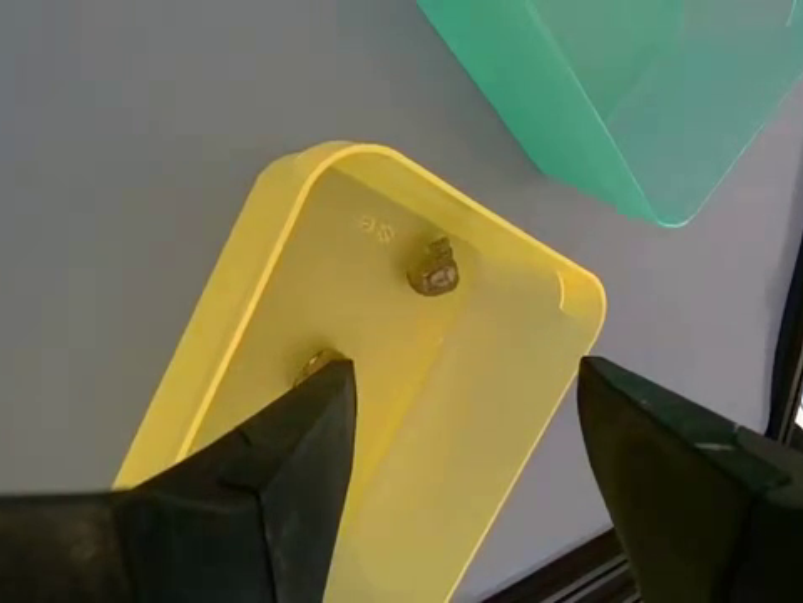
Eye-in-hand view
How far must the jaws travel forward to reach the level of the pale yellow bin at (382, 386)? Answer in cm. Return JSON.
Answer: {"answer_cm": 11.9}
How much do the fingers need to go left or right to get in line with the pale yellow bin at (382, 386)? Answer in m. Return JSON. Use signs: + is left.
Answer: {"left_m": 0.025}
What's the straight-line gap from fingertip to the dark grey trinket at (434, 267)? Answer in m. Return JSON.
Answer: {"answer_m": 0.116}
